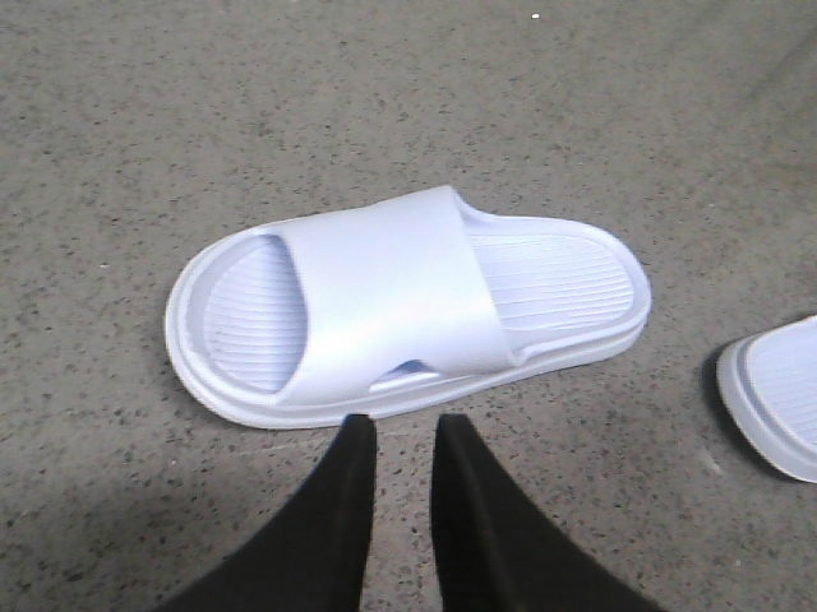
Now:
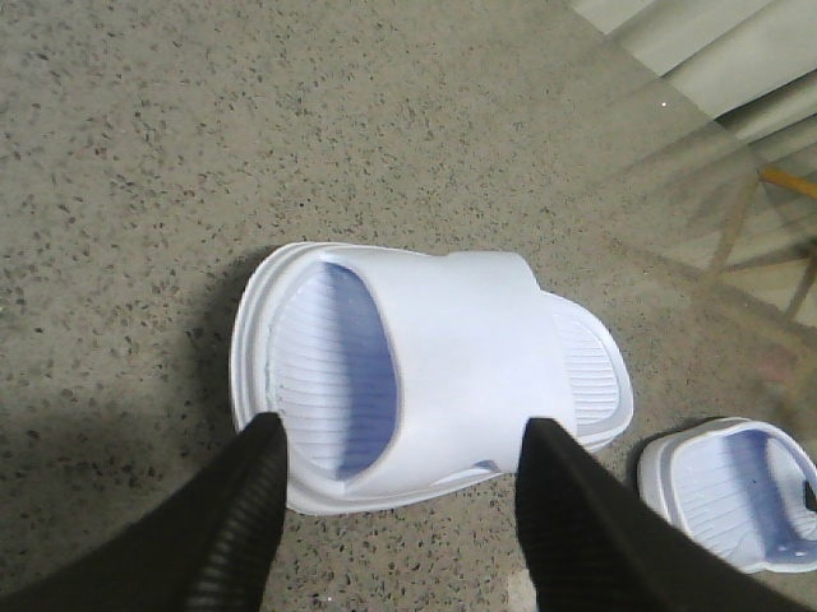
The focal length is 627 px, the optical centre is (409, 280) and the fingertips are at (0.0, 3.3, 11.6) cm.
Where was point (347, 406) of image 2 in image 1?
[295, 340]
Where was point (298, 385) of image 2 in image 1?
[242, 332]
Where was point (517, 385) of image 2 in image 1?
[428, 298]
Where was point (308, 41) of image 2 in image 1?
[269, 77]
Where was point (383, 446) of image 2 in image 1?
[299, 361]
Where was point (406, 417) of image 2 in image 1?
[312, 336]
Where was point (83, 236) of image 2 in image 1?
[79, 261]
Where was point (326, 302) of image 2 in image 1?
[269, 268]
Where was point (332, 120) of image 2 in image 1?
[296, 131]
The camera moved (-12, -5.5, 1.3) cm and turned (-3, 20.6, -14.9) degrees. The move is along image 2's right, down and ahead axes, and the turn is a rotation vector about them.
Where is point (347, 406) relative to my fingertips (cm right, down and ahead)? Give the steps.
In image 1: (295, 340)
Lens distortion: small
With the camera's turn undone = (295, 340) rotated by (3, -20.6, 14.9) degrees = (27, 245)
Disparity in x = 27 - 347 = -320 px
Pixels from centre = 27 - 409 = -382 px
Depth = (focal length · move right - pixels from centre · move ahead) / disparity = (627 · (-12) - (-382) · 1.3) / (-320) = (-7524 - (-496.6)) / (-320) = -7027.4 / (-320) = 22.0 cm
Right of the camera = (x - centre x) · depth / focal length = (347 - 409) · 22.0 / 627 = -2.2 cm
Down from the camera = (y - centre y) · depth / focal length = (406 - 280) · 22.0 / 627 = 4.4 cm
From the fingertips = (right, down, depth) - fingertips = (-2.2, 4.4, 22.0) - (0.0, 3.3, 11.6) = (-2.2, 1.1, 10.4) cm
Would the fingertips close on that exact spot? no
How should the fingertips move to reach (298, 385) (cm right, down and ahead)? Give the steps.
In image 1: (242, 332)
Lens distortion: small
With the camera's turn undone = (242, 332) rotated by (3, -20.6, 14.9) degrees = (-41, 220)
Disparity in x = -41 - 298 = -339 px
Pixels from centre = -41 - 409 = -450 px
Depth = (focal length · move right - pixels from centre · move ahead) / disparity = (627 · (-12) - (-450) · 1.3) / (-339) = (-7524 - (-585)) / (-339) = -6939 / (-339) = 20.5 cm
Right of the camera = (x - centre x) · depth / focal length = (298 - 409) · 20.5 / 627 = -3.6 cm
Down from the camera = (y - centre y) · depth / focal length = (385 - 280) · 20.5 / 627 = 3.4 cm
From the fingertips = (right, down, depth) - fingertips = (-3.6, 3.4, 20.5) - (0.0, 3.3, 11.6) = (-3.6, 0.1, 8.9) cm
Would the fingertips close on that exact spot? no
